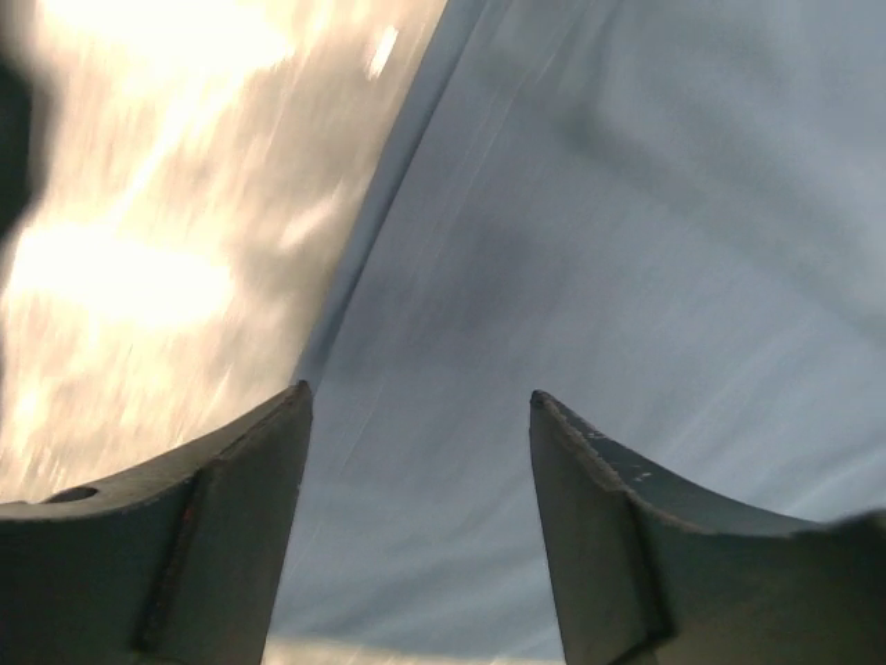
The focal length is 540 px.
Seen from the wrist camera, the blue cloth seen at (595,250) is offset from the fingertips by 6 cm right.
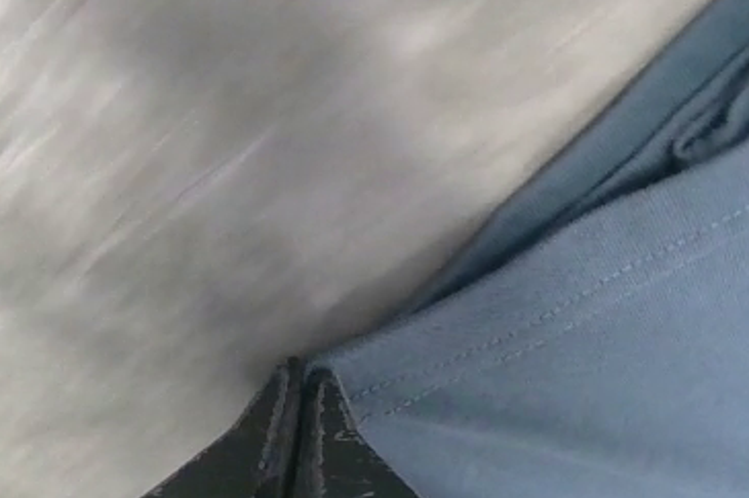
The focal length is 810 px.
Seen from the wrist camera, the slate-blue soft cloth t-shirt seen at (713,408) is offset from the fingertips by 9 cm right.
